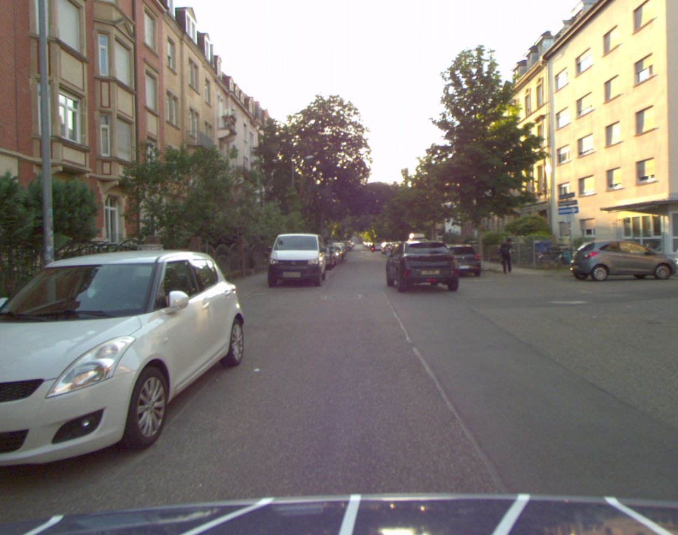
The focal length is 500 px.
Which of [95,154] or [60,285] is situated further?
[95,154]

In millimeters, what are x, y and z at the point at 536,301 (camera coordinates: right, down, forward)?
(5148, 865, 12739)

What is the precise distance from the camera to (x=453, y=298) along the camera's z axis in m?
13.6

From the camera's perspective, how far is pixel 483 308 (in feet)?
38.2

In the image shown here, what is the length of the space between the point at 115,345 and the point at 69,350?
0.31 m

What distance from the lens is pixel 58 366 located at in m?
3.57

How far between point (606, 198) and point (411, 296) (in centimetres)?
2289

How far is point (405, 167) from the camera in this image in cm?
5506

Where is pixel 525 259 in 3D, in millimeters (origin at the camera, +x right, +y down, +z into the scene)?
(10063, -474, 26220)

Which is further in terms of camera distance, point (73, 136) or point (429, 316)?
point (73, 136)

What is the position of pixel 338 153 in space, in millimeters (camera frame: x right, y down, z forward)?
(87, -9183, 39634)

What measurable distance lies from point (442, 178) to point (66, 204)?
1676 centimetres

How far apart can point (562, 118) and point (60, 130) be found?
111 feet

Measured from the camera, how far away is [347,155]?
4303cm

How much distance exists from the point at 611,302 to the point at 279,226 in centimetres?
2254

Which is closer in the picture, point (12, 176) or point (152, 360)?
point (152, 360)

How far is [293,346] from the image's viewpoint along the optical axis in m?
8.03

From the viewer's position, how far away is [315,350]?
759 centimetres

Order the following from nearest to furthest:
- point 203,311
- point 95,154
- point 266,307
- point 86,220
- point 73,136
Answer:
point 203,311 < point 86,220 < point 266,307 < point 73,136 < point 95,154

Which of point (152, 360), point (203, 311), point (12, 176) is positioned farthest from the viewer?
point (12, 176)

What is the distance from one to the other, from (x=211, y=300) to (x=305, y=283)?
14779 millimetres

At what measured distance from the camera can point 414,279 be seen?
13.5 meters

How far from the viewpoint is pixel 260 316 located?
1157 centimetres
